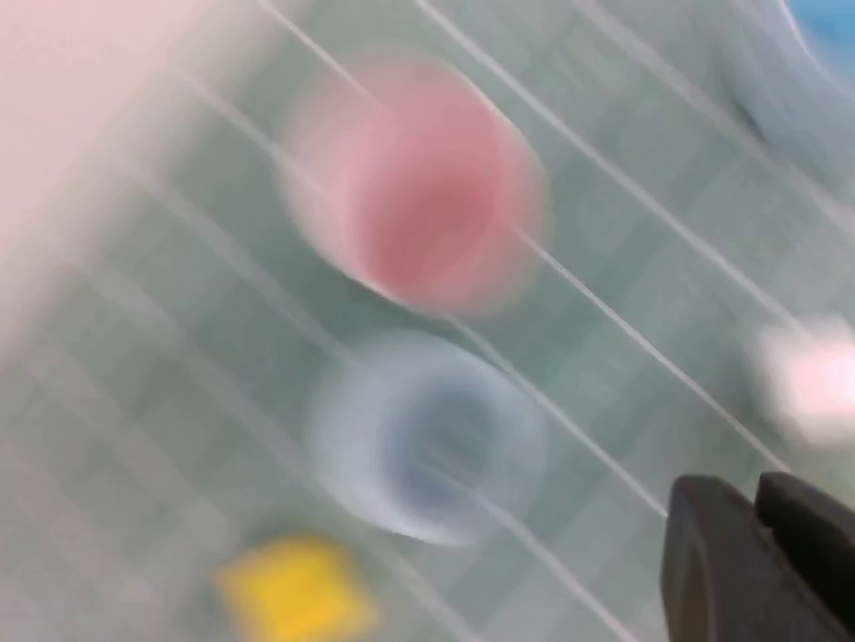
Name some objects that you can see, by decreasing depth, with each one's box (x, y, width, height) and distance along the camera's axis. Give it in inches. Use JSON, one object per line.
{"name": "yellow block", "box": [218, 538, 159, 104], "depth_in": 13.5}
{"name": "white block", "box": [752, 317, 103, 130], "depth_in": 13.5}
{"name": "clear plastic cup", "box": [721, 0, 134, 179], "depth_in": 13.3}
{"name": "blue cup", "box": [309, 332, 233, 214], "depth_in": 10.9}

